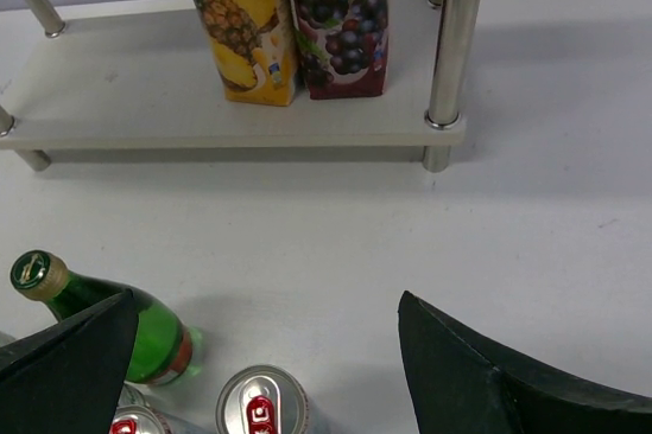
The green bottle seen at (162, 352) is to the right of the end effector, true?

no

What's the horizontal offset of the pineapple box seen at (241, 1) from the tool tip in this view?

The lateral move that lines the hand up with the pineapple box seen at (241, 1) is 28 millimeters left.

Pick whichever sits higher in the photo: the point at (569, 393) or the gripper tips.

In the photo, the gripper tips appear higher than the point at (569, 393).

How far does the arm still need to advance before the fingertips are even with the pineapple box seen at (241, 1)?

Along the tool axis, the pineapple box seen at (241, 1) sits beyond the tool tip by 290 millimeters.

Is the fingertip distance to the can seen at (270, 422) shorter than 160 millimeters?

yes

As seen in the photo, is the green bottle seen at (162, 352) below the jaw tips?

Yes.

